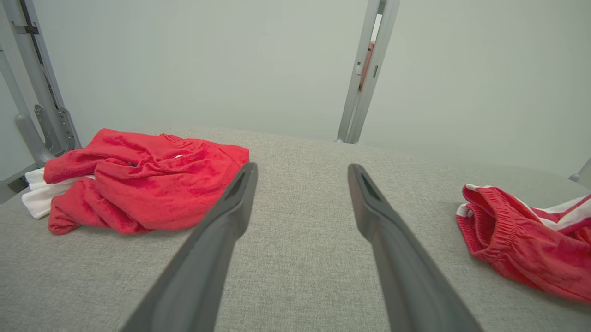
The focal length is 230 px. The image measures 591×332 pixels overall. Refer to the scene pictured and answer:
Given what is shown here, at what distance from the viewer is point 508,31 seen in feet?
1.999

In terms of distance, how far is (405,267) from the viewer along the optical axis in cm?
6.0

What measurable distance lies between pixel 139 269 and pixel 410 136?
816 mm

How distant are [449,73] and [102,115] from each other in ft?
3.839

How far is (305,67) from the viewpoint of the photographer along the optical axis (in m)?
0.690

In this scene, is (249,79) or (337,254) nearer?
(337,254)

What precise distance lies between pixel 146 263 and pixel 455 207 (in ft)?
1.266

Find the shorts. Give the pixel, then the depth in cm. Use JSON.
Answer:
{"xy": [521, 239], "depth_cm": 21.1}

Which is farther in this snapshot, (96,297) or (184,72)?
(184,72)

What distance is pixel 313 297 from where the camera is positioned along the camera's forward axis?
0.194 meters

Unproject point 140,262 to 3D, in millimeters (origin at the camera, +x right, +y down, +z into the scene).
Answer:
(-141, 96, 201)

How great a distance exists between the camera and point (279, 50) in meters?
0.670

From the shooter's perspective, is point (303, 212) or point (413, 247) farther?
point (303, 212)

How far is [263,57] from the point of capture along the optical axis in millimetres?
680

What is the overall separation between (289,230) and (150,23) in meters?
0.741

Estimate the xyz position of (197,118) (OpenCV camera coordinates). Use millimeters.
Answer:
(-339, -140, 783)

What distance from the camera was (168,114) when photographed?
2.548 feet

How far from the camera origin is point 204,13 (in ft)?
2.055
